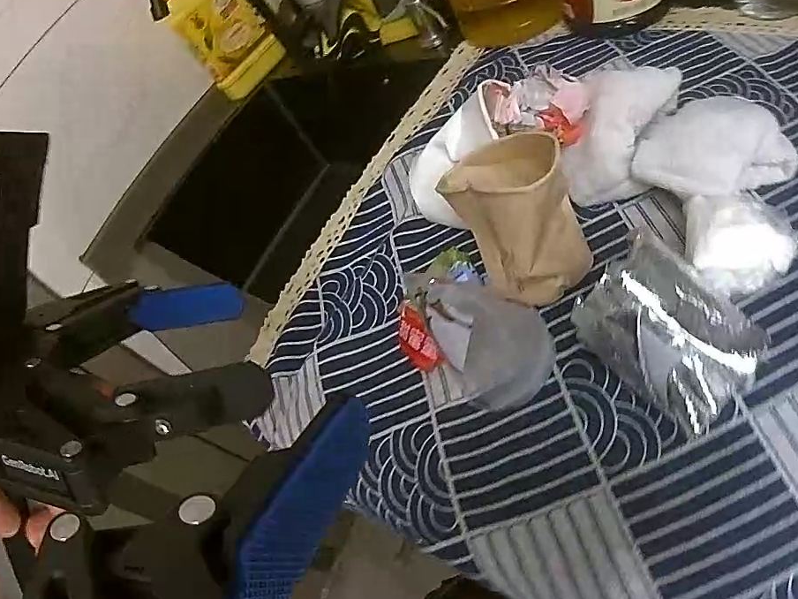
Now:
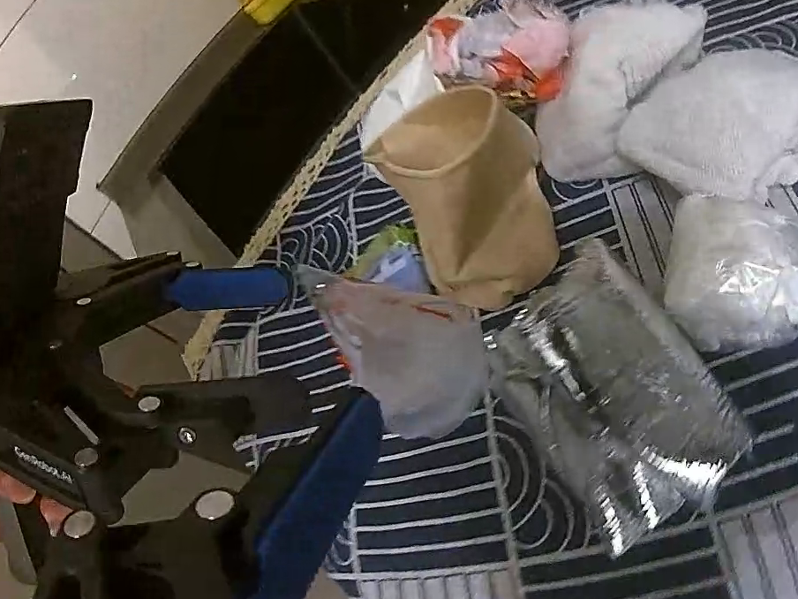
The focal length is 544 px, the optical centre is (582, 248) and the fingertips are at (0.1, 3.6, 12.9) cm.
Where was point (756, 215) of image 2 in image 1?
[744, 203]
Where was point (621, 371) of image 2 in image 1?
[685, 309]
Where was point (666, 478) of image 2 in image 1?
[724, 367]
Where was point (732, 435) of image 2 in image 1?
[760, 338]
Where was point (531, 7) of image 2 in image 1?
[557, 72]
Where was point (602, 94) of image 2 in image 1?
[617, 134]
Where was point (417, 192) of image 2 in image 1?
[510, 206]
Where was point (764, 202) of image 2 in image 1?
[743, 198]
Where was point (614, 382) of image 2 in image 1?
[681, 316]
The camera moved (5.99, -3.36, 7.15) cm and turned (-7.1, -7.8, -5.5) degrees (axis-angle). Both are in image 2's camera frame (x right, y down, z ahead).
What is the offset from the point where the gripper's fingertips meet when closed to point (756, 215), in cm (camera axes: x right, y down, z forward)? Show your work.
Match in image 1: (744, 203)
Lens distortion: small
With the camera's turn undone = (744, 203) rotated by (7.1, 7.8, 5.5) degrees = (839, 151)
Parallax in x = 839 − 756 = 83 px
Pixels from centre = 839 − 582 = 257 px
Depth = (focal length × move right − pixels from centre × move ahead) ÷ parallax = (544 × 5.99 − 257 × 7.15) ÷ 83 = (3258.56 − 1837.55) ÷ 83 = 1421.01 ÷ 83 = 17.1 cm
Right of the camera ≈ 5.7 cm
Down from the camera ≈ -1.1 cm
Offset = (right, down, depth) − fingertips = (5.7, -1.1, 17.1) − (0.1, 3.6, 12.9) = (5.6, -4.7, 4.2) cm
Would closing now pinch that exact spot? no
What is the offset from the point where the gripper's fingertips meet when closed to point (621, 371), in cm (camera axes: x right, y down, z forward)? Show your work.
Match in image 1: (685, 309)
Lens distortion: small
With the camera's turn undone = (685, 309) rotated by (7.1, 7.8, 5.5) degrees = (760, 256)
Parallax in x = 760 − 621 = 139 px
Pixels from centre = 760 − 582 = 178 px
Depth = (focal length × move right − pixels from centre × move ahead) ÷ parallax = (544 × 5.99 − 178 × 7.15) ÷ 139 = (3258.56 − 1272.7) ÷ 139 = 1985.86 ÷ 139 = 14.3 cm
Right of the camera = (x − centre x) × depth ÷ focal length = (621 − 582) × 14.3 ÷ 544 = 1.0 cm
Down from the camera = (y − centre y) × depth ÷ focal length = (371 − 248) × 14.3 ÷ 544 = 3.2 cm
Offset = (right, down, depth) − fingertips = (1.0, 3.2, 14.3) − (0.1, 3.6, 12.9) = (0.9, -0.4, 1.4) cm
Would closing now pinch that exact spot? maybe
